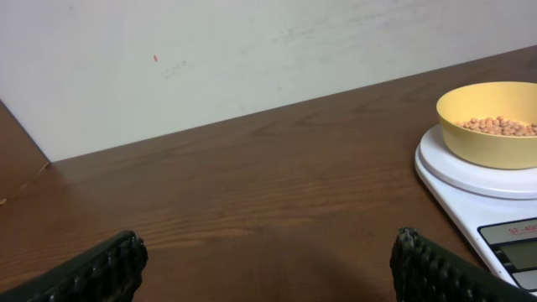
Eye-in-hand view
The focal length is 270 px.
The small round pale-yellow plastic bowl located at (x=506, y=99): how far in front of the fingers, along the direction the hand points?
23.0 cm
My fingers vs the small round pale-yellow plastic bowl located at (x=506, y=99): how far apart, left to right?
right: 26.8 cm
